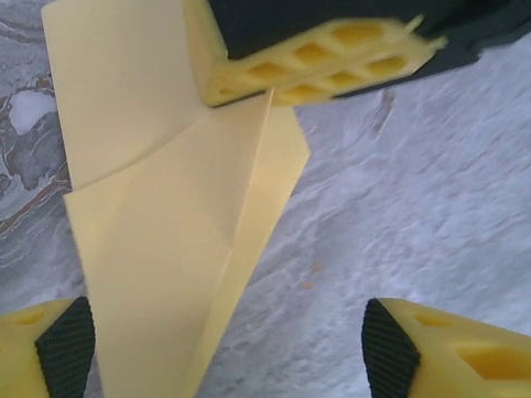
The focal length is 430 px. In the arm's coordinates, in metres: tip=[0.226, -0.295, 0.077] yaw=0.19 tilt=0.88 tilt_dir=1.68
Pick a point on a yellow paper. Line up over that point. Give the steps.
Yellow paper: pixel (133, 157)
Spot straight below the gripper: (211, 336)
Error right in the picture ≈ -0.031 m
Error up in the picture ≈ 0.065 m
Picture right, in the arm's axes = (cos(yaw), sin(yaw)) = (cos(0.19), sin(0.19)) = (0.982, 0.189)
Picture up, in the arm's axes = (-sin(yaw), cos(yaw)) = (-0.189, 0.982)
Move = error right × picture right + error up × picture up = -0.031 × (0.982, 0.189) + 0.065 × (-0.189, 0.982) = (-0.043, 0.058) m
Goal = tip + move = (0.226, -0.295) + (-0.043, 0.058) = (0.183, -0.237) m
Distance to move = √((-0.043)² + 0.058²) = 0.072 m
Lined up before the move (within 0.02 m)? 0.072 ≥ 0.02, so no
